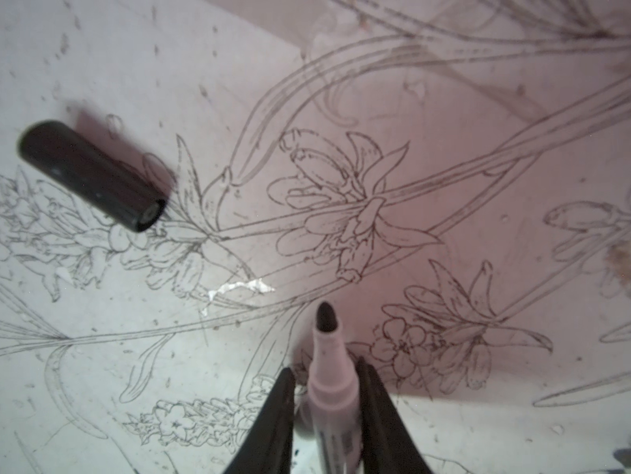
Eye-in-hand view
In this image, the depth of the point at [511, 390] is roughly 0.090 m.
Between the black pen cap @ [91, 176] and the point at [120, 427], the nearer to the camera turns out to be the black pen cap @ [91, 176].
The direct distance between the point at [377, 30] and the black pen cap @ [91, 176] works out to 0.083 m.
The estimated distance from the point at [120, 427] to the point at [187, 102] is 0.135 m.
Judging by eye, the point at [187, 102] is 0.075 m from the camera.
The distance between the lens and the point at [79, 425] is 0.128 m.
The camera's distance to the point at [96, 200] comes out to 0.076 m.
The depth of the point at [377, 30] is 0.063 m.
